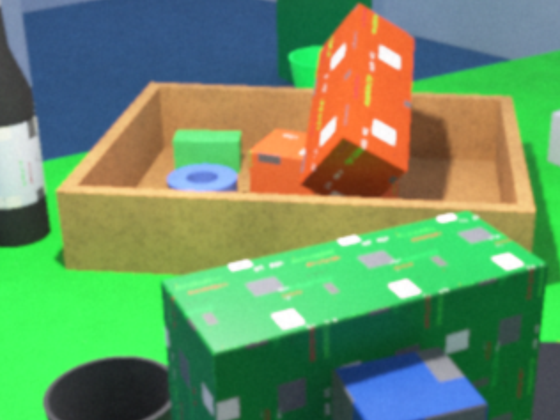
Any idea how far the bottle at pixel (0, 126) is from the block at pixel (208, 149)?
A) 24.1 centimeters
B) 45.5 centimeters
C) 12.8 centimeters
D) 6.8 centimeters
A) 24.1 centimeters
What depth does the camera see the bottle at pixel (0, 126) at?
A) 86.8 centimeters
B) 188.8 centimeters
A) 86.8 centimeters
Could you check if the block at pixel (208, 149) is closer to the camera than 60 centimeters?
A) Yes
B) No
B) No
Figure out whether pixel (181, 245) or the box at pixel (279, 410) is nearer the camera.
A) the box at pixel (279, 410)
B) pixel (181, 245)
A) the box at pixel (279, 410)
Who's closer to the camera, pixel (16, 282) or pixel (54, 174)?
A) pixel (16, 282)
B) pixel (54, 174)
A) pixel (16, 282)
